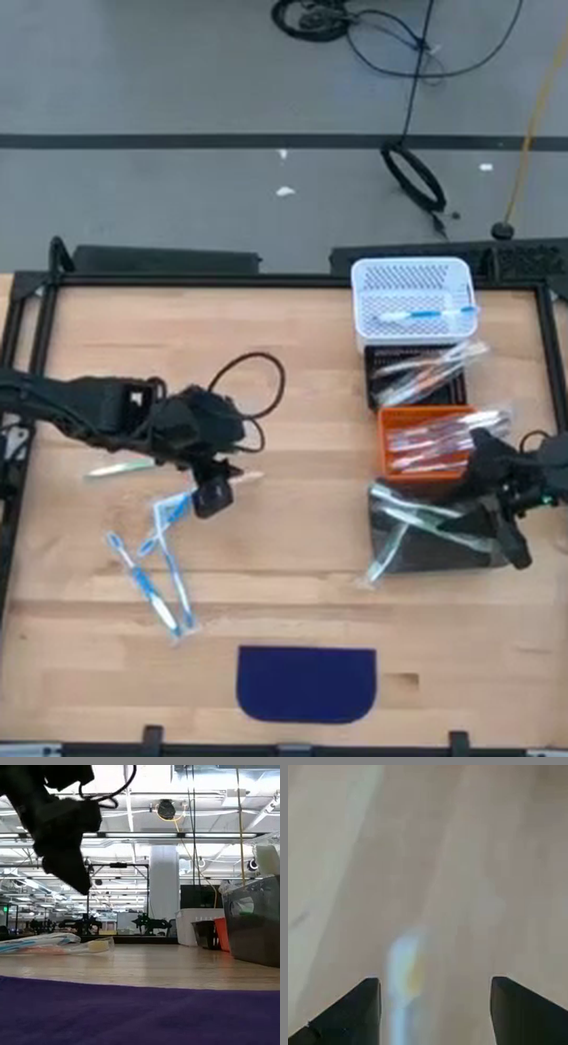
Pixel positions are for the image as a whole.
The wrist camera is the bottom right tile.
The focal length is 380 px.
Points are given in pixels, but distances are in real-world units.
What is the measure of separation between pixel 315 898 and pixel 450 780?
11.2 centimetres

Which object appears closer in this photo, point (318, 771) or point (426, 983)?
point (426, 983)

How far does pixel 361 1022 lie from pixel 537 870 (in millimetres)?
182

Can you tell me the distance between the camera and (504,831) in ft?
0.777

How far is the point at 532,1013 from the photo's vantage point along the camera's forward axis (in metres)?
0.082

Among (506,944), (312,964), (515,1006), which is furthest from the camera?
(506,944)

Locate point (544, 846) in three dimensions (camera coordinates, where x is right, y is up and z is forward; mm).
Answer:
(71, 36, 239)

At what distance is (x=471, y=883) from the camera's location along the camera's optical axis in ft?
0.731

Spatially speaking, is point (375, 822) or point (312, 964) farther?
point (375, 822)

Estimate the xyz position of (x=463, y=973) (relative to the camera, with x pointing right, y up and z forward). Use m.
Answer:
(0.019, -0.038, 0.207)

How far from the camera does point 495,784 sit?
24.5 cm

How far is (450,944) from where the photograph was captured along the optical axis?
0.210 metres

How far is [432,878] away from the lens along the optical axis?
0.719 feet

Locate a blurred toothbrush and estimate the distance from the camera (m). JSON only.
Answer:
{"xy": [404, 964], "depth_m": 0.202}

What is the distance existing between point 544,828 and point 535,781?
0.107 feet

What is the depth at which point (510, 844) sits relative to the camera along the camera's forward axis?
0.771 feet

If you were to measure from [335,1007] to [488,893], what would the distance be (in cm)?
15.4

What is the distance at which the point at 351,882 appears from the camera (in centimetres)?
21.0
